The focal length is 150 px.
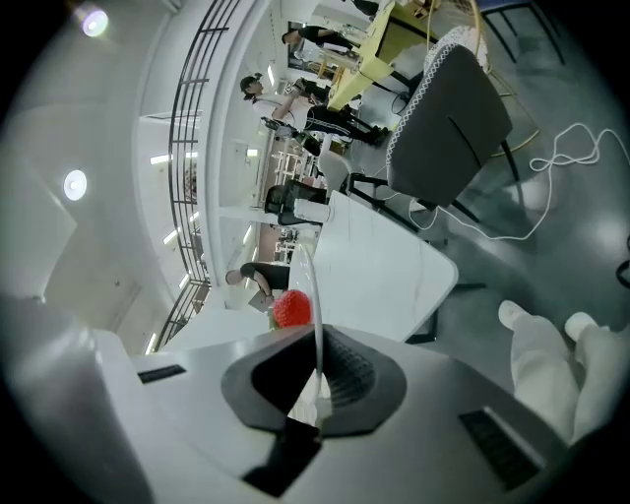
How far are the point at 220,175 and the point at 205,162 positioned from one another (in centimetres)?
41.0

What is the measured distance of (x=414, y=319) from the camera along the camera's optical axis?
8.83 inches

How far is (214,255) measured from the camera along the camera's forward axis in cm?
358.8

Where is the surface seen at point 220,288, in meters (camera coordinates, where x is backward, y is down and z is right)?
(-4.291, 1.222, -3.203)

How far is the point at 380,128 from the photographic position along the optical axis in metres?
1.59

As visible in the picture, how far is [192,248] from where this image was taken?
3.62 m

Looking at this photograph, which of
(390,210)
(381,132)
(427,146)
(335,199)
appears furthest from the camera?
(381,132)

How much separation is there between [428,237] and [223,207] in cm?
364.7

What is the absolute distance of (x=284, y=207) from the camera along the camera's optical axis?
1.43 meters

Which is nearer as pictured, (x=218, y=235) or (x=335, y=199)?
(x=335, y=199)

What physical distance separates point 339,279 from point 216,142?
3485mm

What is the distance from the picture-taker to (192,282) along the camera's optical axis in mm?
4155

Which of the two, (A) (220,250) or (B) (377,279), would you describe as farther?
(A) (220,250)

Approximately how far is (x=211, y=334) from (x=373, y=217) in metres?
2.51

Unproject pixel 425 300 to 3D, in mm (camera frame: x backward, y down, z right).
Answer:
(-212, 83, 182)

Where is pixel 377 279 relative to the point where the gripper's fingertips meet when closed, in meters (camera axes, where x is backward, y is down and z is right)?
(-0.242, 0.014, 0.154)

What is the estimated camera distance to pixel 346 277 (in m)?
0.51

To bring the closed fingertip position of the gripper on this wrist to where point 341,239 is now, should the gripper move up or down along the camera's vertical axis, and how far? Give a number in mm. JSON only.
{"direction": "up", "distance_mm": 102}

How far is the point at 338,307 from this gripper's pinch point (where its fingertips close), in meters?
0.47

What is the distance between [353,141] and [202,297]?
6274 millimetres

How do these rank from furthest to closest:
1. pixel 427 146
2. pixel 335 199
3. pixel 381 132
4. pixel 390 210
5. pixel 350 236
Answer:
1. pixel 381 132
2. pixel 390 210
3. pixel 335 199
4. pixel 350 236
5. pixel 427 146

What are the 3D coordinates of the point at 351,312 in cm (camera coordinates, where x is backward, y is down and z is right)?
(-44.1, 19.1, 10.7)

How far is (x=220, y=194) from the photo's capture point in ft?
9.51

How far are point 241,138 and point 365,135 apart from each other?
3570mm

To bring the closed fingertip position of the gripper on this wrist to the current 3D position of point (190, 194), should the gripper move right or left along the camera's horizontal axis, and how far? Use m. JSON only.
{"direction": "left", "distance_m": 3.077}

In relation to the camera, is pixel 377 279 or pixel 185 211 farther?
pixel 185 211

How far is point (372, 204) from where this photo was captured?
96.7 centimetres
